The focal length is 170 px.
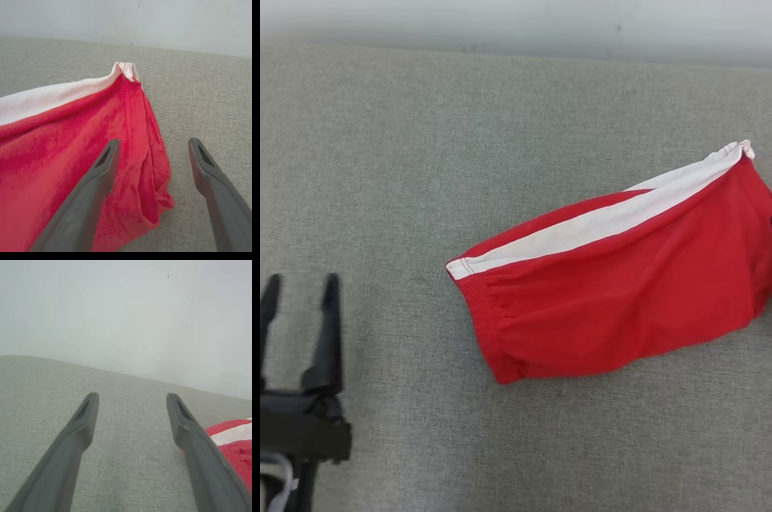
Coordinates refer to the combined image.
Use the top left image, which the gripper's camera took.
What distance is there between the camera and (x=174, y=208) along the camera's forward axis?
114mm

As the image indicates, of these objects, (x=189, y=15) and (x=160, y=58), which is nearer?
(x=160, y=58)

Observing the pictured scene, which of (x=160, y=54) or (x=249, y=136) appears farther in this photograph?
(x=160, y=54)

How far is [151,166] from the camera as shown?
0.127 meters

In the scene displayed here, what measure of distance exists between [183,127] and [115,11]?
35.4cm

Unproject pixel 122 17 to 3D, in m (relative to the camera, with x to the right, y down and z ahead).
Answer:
(-0.006, -0.239, 0.399)

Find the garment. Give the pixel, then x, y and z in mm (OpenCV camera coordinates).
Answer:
(41, 139), at (-68, 12, 154)

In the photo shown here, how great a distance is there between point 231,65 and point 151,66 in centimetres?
10.7

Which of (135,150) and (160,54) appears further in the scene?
(160,54)

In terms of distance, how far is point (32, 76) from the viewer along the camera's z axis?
0.254 m

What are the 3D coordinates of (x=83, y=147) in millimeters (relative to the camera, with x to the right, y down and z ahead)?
(-33, 17, 144)

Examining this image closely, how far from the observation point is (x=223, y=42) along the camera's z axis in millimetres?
352

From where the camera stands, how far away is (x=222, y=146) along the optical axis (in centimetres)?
13.5

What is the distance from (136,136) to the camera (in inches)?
5.76

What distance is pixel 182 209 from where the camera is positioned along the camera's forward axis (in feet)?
0.368

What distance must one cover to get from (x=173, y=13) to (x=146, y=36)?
3.06 inches

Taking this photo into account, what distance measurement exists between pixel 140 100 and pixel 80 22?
0.371 m

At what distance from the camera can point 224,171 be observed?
0.397ft
